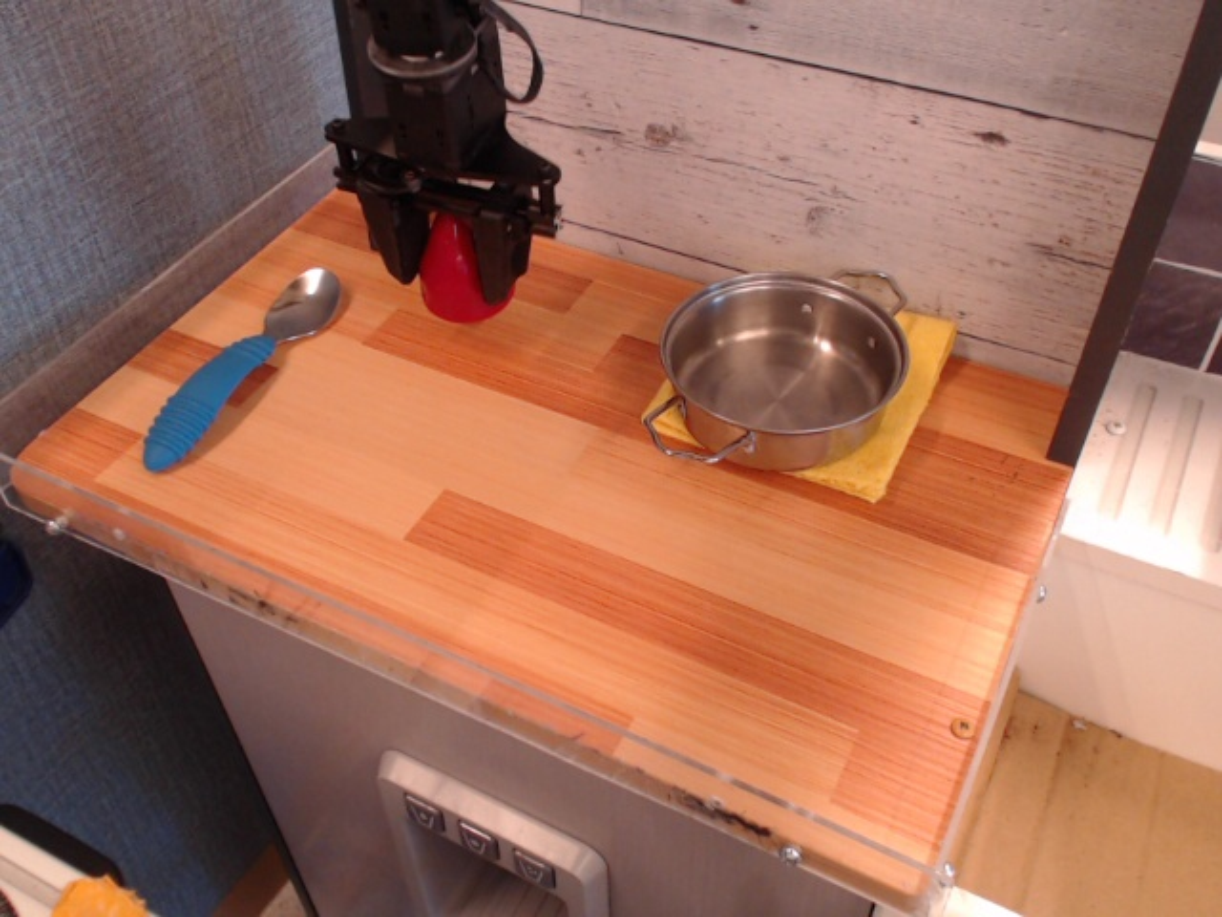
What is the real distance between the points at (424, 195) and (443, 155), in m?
0.03
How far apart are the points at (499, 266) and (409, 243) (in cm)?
5.2
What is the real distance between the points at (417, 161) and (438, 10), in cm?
6.6
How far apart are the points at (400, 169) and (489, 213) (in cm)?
5.3
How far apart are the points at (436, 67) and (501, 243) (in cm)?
7.5
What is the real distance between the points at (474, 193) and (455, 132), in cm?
3.5
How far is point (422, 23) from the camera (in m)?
0.41
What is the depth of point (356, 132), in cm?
46.9
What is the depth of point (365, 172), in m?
0.47
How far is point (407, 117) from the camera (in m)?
0.44
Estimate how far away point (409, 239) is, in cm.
50.1
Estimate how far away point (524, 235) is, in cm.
47.5
